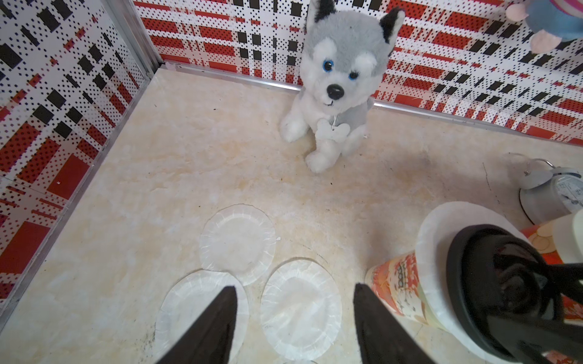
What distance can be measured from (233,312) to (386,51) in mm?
300

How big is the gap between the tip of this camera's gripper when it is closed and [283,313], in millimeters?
237

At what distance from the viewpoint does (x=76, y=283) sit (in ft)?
0.92

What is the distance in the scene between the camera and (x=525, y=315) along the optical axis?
137 millimetres

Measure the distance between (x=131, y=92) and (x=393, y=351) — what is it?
622mm

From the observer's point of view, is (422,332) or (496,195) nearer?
(422,332)

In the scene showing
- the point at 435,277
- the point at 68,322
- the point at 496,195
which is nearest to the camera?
the point at 435,277

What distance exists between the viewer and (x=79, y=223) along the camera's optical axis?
12.33 inches

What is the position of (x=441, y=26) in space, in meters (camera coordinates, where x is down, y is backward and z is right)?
(-0.275, -0.391, 0.281)

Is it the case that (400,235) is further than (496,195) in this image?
No

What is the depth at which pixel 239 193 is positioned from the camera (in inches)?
14.30

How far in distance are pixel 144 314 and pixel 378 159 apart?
1.505 ft

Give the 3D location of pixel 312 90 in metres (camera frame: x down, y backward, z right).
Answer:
(-0.115, -0.281, 0.025)

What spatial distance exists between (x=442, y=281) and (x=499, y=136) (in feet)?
1.77

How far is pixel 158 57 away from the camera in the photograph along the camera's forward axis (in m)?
0.50

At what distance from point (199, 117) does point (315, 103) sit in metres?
0.25

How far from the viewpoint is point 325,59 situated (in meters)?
0.26

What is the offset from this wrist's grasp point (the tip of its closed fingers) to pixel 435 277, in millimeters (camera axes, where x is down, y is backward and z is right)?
(25, -73, 116)

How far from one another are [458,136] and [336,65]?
409mm

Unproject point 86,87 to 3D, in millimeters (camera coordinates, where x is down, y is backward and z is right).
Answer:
(-156, -369, -377)

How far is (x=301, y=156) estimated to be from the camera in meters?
0.41

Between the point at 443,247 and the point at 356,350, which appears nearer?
the point at 443,247

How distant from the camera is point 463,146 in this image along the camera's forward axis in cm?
47.3

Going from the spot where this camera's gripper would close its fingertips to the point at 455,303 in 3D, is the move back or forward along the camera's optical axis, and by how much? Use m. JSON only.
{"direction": "forward", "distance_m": 0.054}

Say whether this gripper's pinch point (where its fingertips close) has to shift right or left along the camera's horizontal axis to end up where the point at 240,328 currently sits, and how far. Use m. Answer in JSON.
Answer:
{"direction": "left", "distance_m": 0.074}

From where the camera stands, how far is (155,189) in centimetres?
34.9

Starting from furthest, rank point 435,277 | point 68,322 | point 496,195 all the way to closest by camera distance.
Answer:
1. point 496,195
2. point 68,322
3. point 435,277
